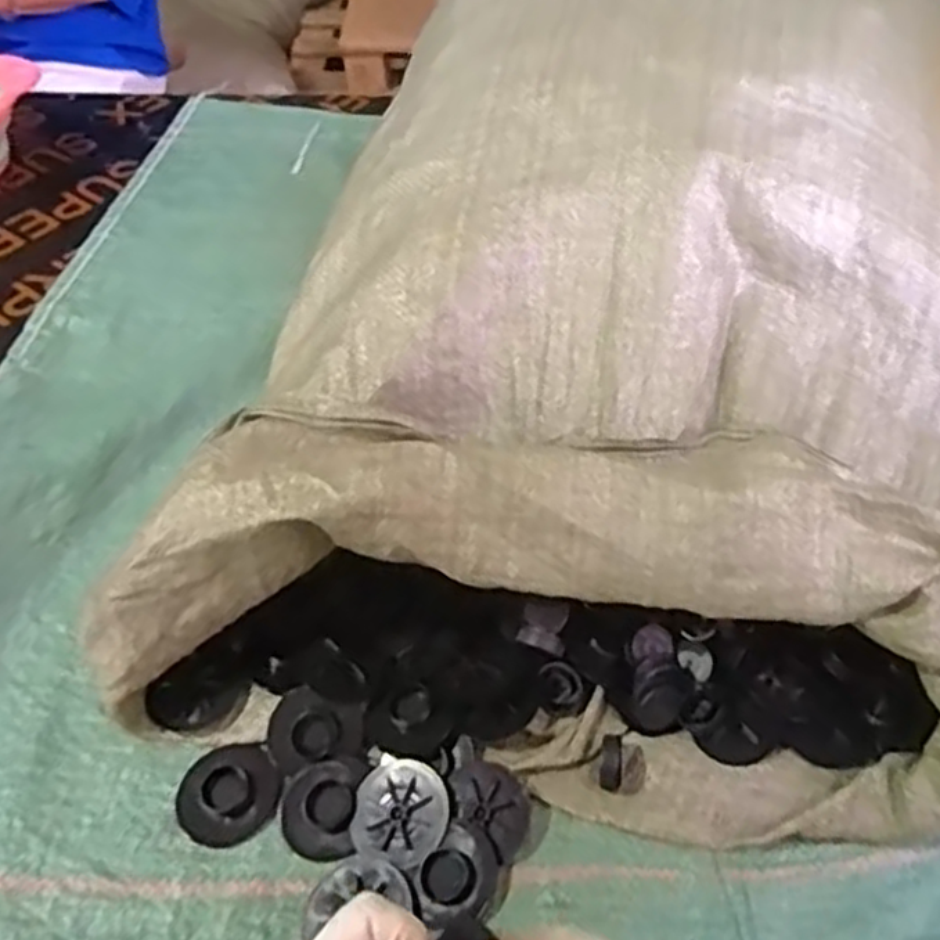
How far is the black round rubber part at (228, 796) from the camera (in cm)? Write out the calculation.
Edges: (175, 795), (280, 795)
Actual size ≈ 5.5 cm
Apparent size = 280 - 175 = 105 px
Focal length ≈ 890 px
Distance from the camera = focal length · actual size / apparent size = 890 · 5.5 / 105 = 46.6 cm
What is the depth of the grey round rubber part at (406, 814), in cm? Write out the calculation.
Edges: (421, 762), (383, 858)
Actual size ≈ 5.4 cm
Apparent size = √((421 - 383)² + (858 - 762)²) = 103 px
Distance from the camera = focal length · actual size / apparent size = 890 · 5.4 / 103 = 46.7 cm
